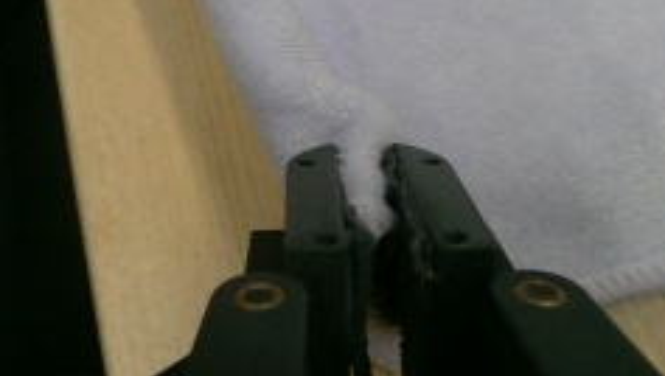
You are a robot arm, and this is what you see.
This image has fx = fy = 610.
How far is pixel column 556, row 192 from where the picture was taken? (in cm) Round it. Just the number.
11

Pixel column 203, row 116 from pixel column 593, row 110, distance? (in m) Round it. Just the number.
0.09

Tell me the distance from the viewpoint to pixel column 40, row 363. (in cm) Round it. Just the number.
21

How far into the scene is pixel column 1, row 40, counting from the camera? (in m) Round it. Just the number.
0.23

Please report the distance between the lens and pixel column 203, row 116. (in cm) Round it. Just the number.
16

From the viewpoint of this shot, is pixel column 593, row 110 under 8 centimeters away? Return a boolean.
False

